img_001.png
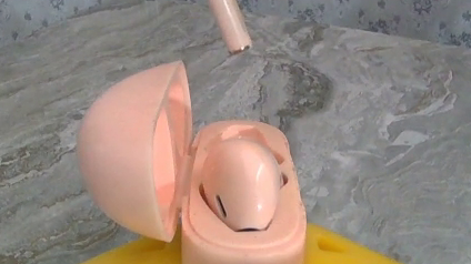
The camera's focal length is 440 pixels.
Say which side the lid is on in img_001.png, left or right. left
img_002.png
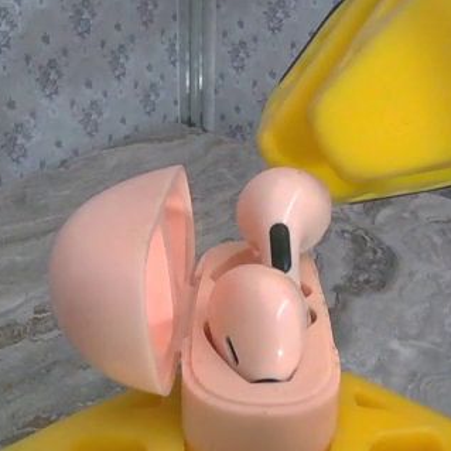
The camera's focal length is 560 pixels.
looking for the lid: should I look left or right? left
